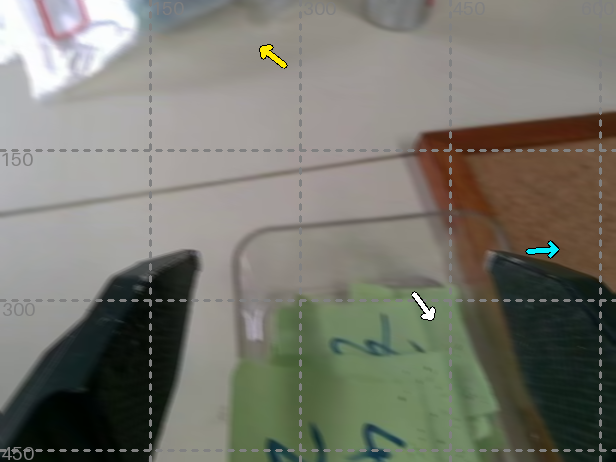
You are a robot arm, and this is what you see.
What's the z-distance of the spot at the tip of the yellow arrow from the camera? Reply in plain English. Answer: The spot at the tip of the yellow arrow appears at a camera distance of 12.2 inches.
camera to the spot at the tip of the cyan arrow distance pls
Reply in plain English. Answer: The range from the camera to the spot at the tip of the cyan arrow is 7.8 inches.
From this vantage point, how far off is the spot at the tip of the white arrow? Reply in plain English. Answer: The camera is separated from the spot at the tip of the white arrow by 6.6 inches.
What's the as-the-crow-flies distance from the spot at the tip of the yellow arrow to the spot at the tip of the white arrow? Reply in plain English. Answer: In the real scene, the spot at the tip of the yellow arrow and the spot at the tip of the white arrow are separated by 9.3 inches, point to point.
